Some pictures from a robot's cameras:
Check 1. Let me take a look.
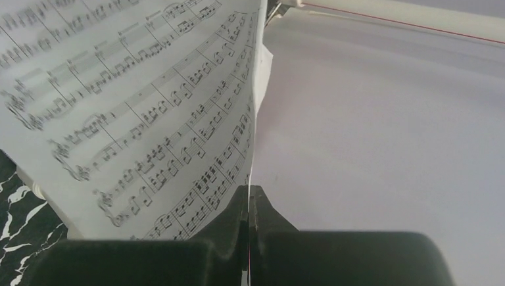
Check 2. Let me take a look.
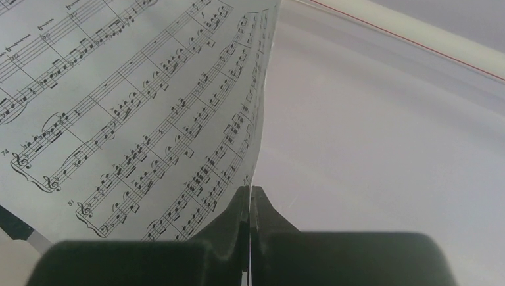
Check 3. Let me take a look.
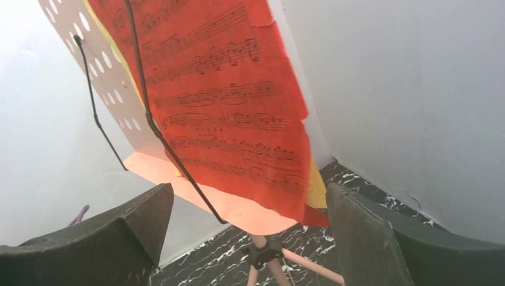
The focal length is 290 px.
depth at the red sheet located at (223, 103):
7 inches
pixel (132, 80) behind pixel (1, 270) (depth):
10 inches
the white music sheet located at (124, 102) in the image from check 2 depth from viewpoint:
8 inches
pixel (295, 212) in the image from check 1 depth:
14 inches
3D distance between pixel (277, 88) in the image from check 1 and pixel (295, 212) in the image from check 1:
8 inches
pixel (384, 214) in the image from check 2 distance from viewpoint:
13 inches
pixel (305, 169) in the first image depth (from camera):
15 inches
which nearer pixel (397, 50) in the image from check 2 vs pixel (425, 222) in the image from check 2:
pixel (425, 222) in the image from check 2
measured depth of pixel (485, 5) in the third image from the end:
13 inches
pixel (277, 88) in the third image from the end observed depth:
18 inches
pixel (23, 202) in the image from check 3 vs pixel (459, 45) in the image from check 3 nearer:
pixel (459, 45) in the image from check 3
